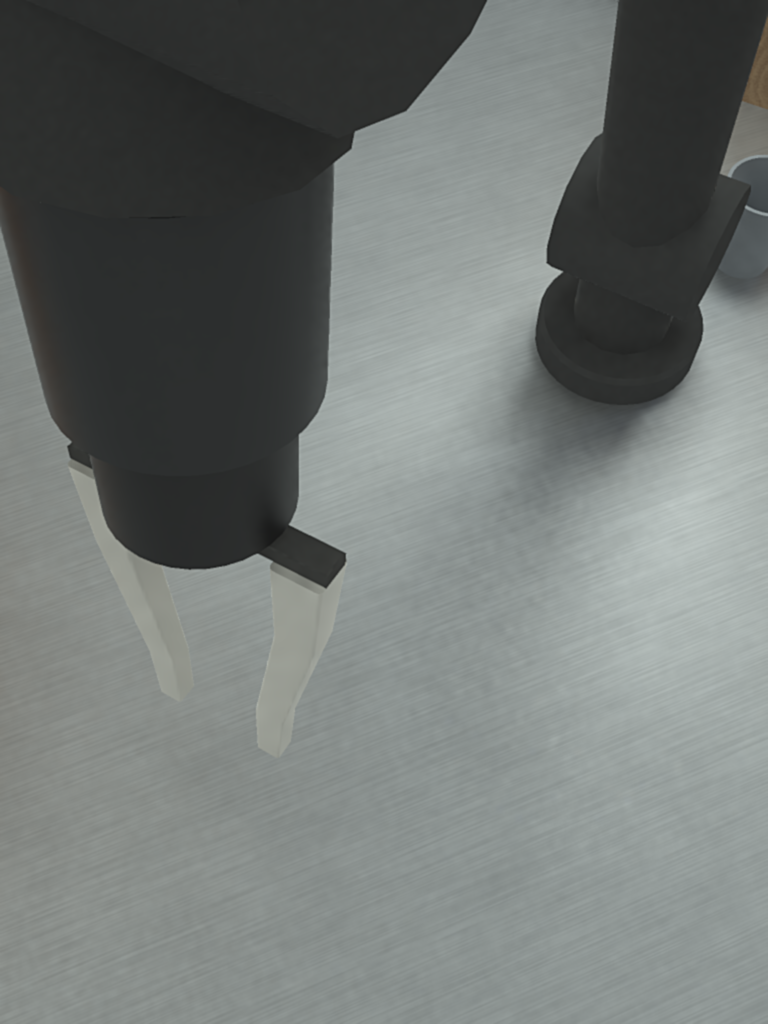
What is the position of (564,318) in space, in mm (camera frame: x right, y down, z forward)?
(151, -162, 828)

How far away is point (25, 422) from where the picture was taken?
2.744 feet

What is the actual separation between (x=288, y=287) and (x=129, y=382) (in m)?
0.04

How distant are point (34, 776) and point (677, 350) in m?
0.59

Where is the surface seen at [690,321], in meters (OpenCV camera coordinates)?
(0.254, -0.158, 0.823)

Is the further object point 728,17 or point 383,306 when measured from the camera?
point 383,306

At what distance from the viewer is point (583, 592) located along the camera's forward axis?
0.75 meters

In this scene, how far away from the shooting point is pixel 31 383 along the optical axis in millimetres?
855

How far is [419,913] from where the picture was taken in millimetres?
646

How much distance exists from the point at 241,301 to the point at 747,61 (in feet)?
1.52

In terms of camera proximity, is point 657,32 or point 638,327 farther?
point 638,327

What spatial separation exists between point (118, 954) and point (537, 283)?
0.63 m

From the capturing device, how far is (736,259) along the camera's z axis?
86.7 centimetres

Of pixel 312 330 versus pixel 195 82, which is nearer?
pixel 195 82

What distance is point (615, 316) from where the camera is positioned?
772mm

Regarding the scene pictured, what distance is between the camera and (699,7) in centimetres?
49.4

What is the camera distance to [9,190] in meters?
0.17

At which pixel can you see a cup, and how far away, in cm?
(752, 224), 82.2 cm
